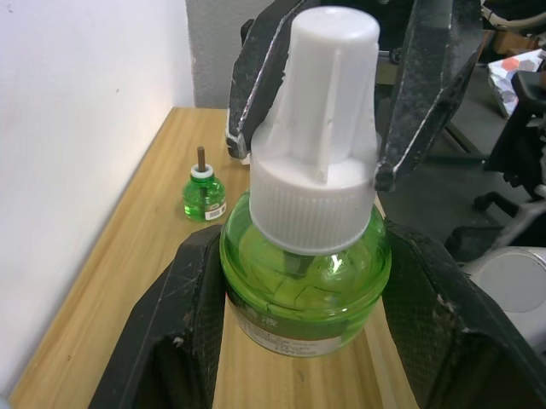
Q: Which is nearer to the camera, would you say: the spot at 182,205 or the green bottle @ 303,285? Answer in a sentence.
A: Of the spot at 182,205 and the green bottle @ 303,285, the one in front from the camera's view is the green bottle @ 303,285.
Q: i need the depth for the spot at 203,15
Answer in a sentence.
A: In this image, the depth of the spot at 203,15 is roughly 0.62 meters.
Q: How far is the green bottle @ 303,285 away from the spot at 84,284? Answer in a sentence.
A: distance from the green bottle @ 303,285 to the spot at 84,284 is roughly 0.28 meters
